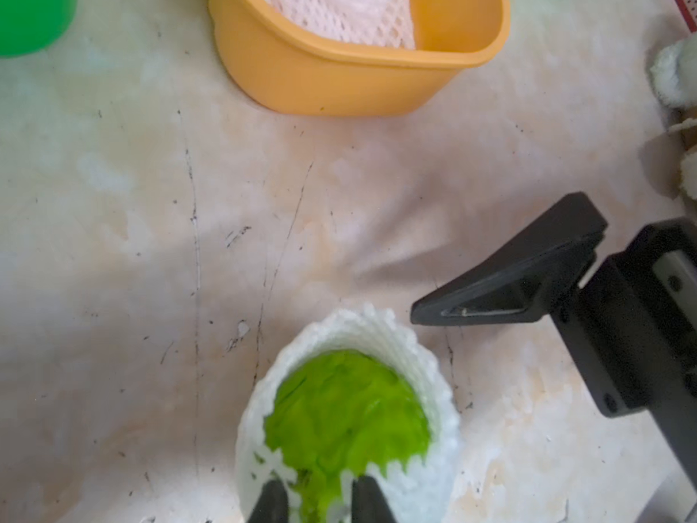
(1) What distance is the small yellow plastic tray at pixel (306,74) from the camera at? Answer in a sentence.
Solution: Its depth is about 18.1 centimetres.
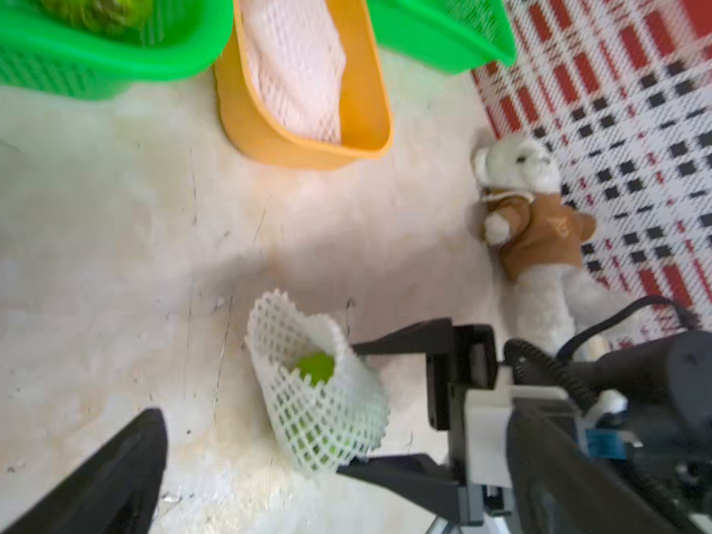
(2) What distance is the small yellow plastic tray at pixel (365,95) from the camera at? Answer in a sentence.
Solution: Its depth is about 38.7 centimetres.
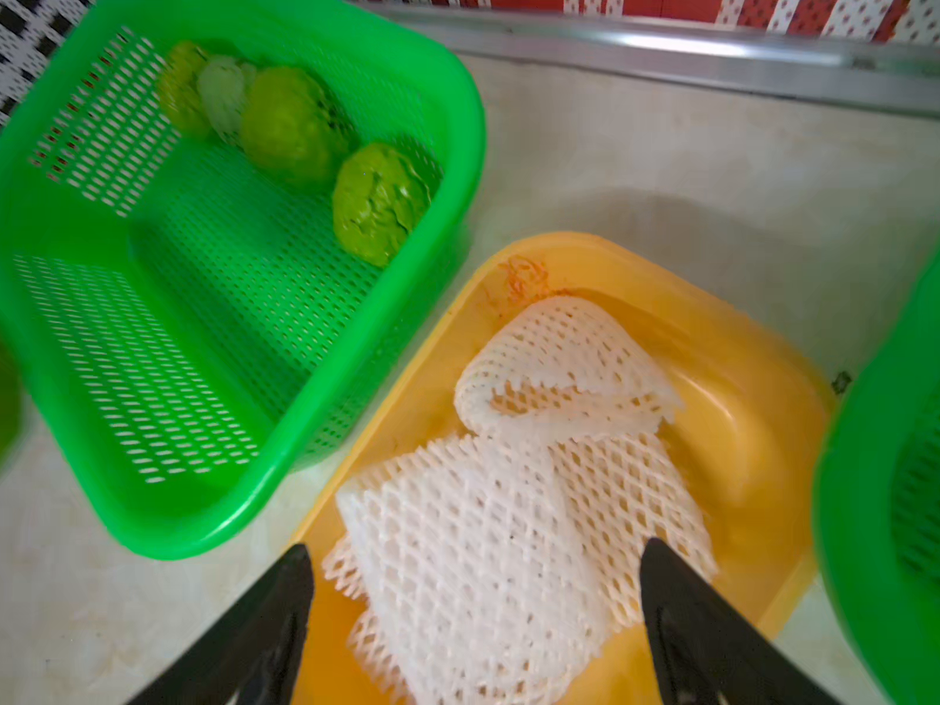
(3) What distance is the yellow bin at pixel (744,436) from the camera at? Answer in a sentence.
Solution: Its depth is about 18.4 centimetres.
